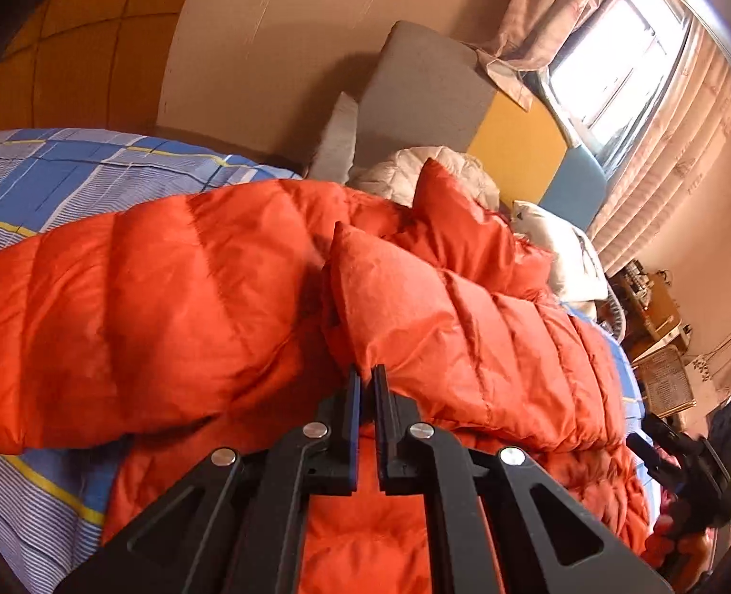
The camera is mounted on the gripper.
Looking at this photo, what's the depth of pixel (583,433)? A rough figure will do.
That's 146 mm.
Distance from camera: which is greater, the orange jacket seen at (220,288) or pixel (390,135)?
Pixel (390,135) is deeper.
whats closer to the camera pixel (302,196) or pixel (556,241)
Pixel (302,196), by the look of it.
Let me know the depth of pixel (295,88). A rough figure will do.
It's about 961 mm away.
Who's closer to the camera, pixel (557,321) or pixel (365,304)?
It's pixel (365,304).
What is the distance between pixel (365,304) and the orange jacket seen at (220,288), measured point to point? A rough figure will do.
83 mm or so.
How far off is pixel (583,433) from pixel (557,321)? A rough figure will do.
Estimated: 99 mm.
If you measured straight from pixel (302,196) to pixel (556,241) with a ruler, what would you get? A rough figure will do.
Estimated: 774 mm.
